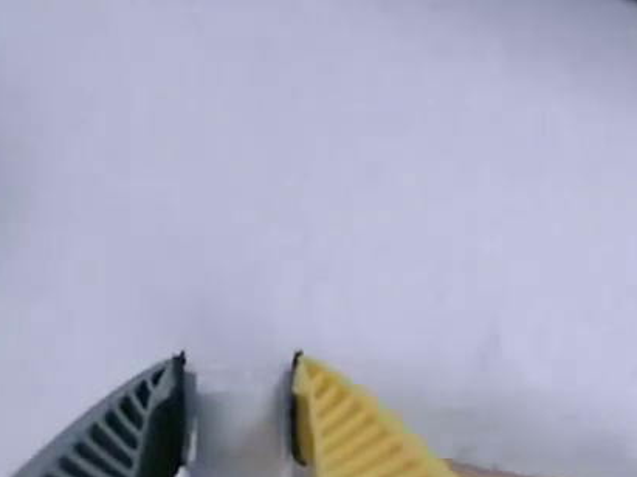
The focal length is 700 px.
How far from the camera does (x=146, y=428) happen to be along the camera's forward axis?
106 millimetres

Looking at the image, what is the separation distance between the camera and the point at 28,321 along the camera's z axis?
0.790 ft

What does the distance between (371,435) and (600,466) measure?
20.3 centimetres

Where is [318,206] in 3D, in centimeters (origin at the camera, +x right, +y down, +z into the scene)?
(0.0, -1.2, 27.4)

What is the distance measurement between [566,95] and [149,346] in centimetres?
20.0

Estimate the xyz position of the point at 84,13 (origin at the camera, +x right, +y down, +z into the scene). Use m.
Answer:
(-0.091, -0.088, 0.268)

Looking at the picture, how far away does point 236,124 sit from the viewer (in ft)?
0.898

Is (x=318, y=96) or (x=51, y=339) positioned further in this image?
(x=318, y=96)

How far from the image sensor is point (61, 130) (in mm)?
257

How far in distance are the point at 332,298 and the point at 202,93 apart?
3.72 inches

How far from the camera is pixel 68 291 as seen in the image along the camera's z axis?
24.6cm

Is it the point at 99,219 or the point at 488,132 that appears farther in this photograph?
the point at 488,132

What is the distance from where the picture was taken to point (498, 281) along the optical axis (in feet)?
0.932

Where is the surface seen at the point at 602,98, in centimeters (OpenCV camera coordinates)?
(11.9, -5.9, 31.0)

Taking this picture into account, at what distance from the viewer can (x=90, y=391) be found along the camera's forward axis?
241 mm

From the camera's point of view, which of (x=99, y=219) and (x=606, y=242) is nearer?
(x=99, y=219)

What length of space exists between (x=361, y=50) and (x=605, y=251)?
12.9 cm

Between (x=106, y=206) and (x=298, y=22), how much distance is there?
108 millimetres

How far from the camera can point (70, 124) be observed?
0.258m

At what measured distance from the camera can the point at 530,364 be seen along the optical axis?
11.00 inches

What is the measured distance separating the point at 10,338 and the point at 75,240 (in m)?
0.041
